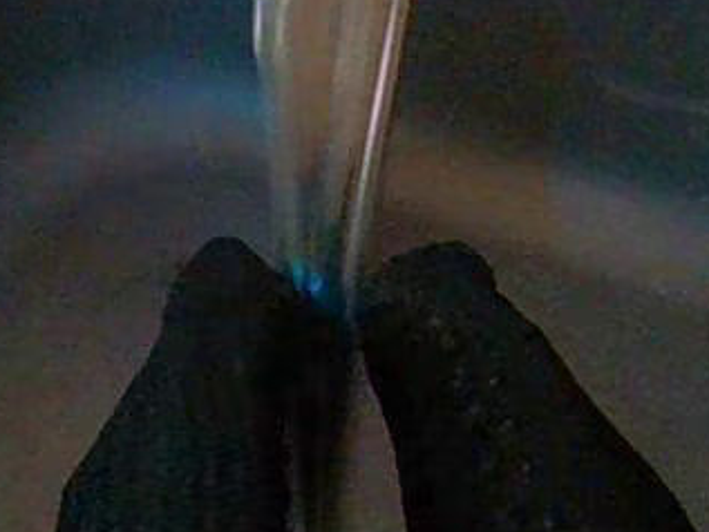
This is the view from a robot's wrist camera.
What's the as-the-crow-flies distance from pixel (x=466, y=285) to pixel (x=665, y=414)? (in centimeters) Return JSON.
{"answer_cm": 24.6}
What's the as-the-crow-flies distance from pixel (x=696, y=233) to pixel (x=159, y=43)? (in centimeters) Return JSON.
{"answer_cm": 19.9}
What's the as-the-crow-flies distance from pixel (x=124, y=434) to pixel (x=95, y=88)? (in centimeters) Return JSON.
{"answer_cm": 25.5}
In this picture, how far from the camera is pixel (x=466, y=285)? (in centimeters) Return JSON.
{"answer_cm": 8.9}
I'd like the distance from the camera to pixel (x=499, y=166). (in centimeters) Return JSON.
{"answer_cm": 32.7}
